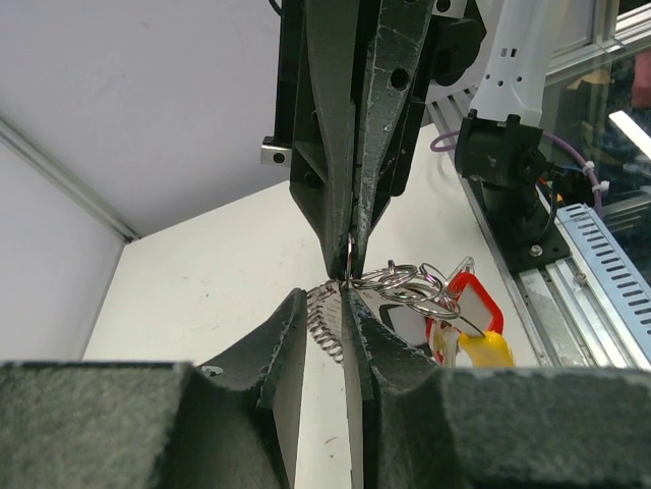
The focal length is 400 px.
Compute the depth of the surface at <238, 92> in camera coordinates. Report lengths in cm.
69.7 cm.
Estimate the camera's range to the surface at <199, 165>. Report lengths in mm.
810 mm.
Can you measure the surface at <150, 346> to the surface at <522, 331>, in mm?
552 mm.
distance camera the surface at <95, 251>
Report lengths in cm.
84.3 cm.
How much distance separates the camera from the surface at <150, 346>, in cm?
65.0 cm.
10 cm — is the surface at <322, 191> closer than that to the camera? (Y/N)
N.
